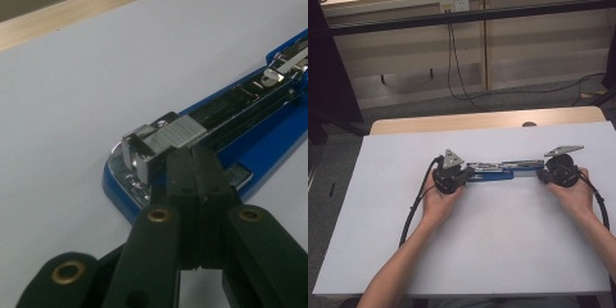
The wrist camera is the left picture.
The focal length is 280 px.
**In this picture, how far from the camera is the staple magazine at <166, 138> (inches)? Format: JSON**
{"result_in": 3.5}

**If I'm looking through this camera, how far away is pixel <180, 71> (inches)? Format: JSON**
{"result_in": 7.6}

**Pixel <216, 163> and pixel <76, 139>: distance (inches)? Format: JSON**
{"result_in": 3.7}

**How much is the distance from pixel <262, 200> to the staple magazine at <166, 138> (inches)? Format: JSON**
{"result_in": 2.5}

